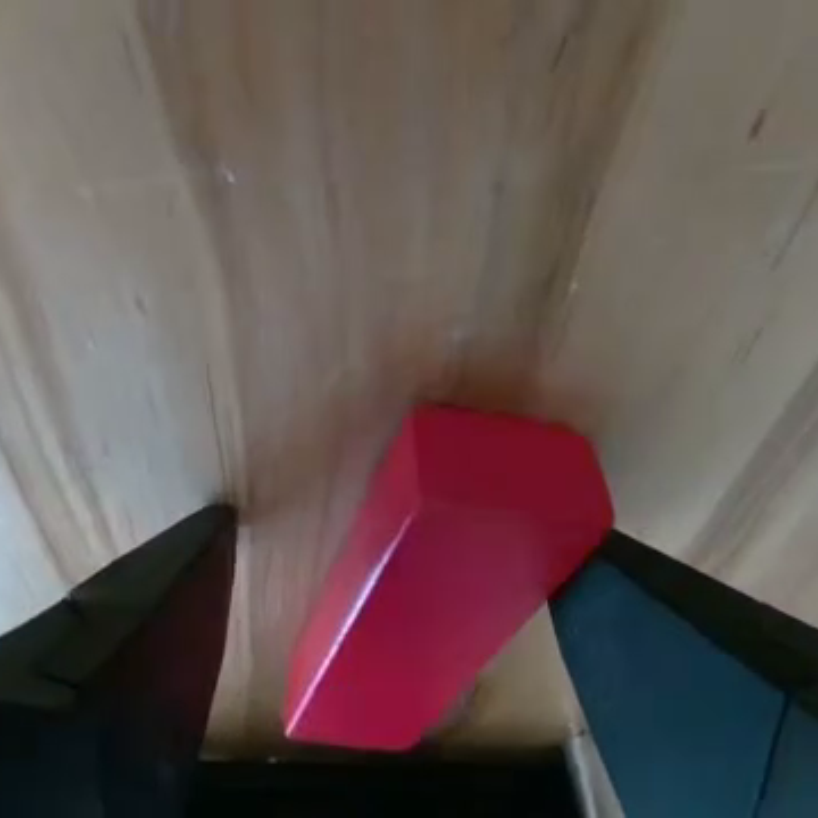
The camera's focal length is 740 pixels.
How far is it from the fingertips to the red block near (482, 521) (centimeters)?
2.6
